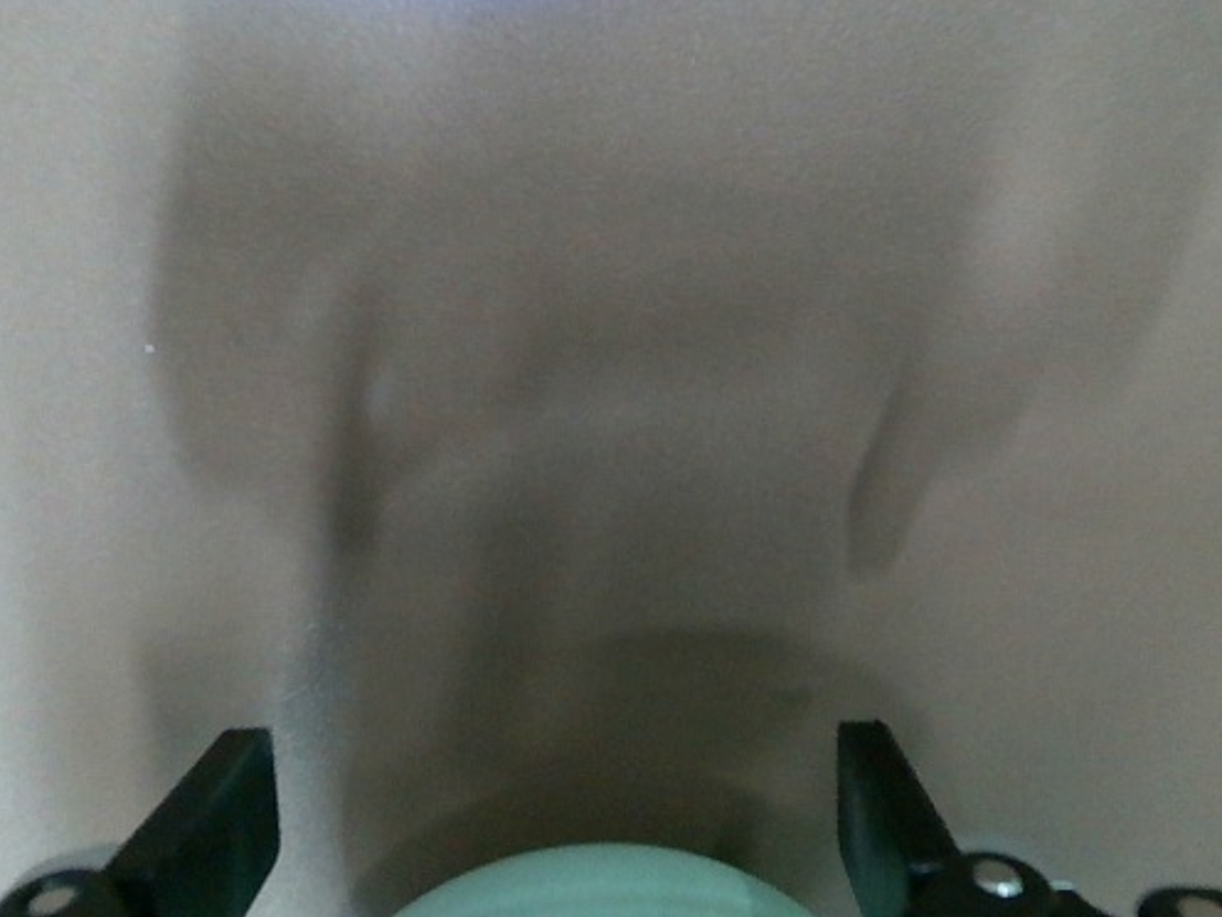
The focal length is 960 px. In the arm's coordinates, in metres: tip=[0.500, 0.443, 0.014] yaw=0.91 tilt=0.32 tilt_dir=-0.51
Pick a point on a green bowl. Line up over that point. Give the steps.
Green bowl: pixel (582, 908)
Going straight down, the gripper lands at: (561, 687)
Gap right in the picture ≈ 0.003 m
Gap up in the picture ≈ -0.017 m
Picture right, in the arm's axes = (cos(yaw), sin(yaw)) = (cos(0.91), sin(0.91)) = (0.614, 0.790)
Picture up, in the arm's axes = (-sin(yaw), cos(yaw)) = (-0.790, 0.614)
Move = gap right × picture right + gap up × picture up = 0.003 × (0.614, 0.790) + (-0.017) × (-0.790, 0.614) = (0.015, -0.008) m
Target = tip + move = (0.500, 0.443) + (0.015, -0.008) = (0.515, 0.435) m
Length of the move = √(0.015² + (-0.008)²) = 0.017 m
Already lined up (within 0.02 m)? 0.017 < 0.02, so yes
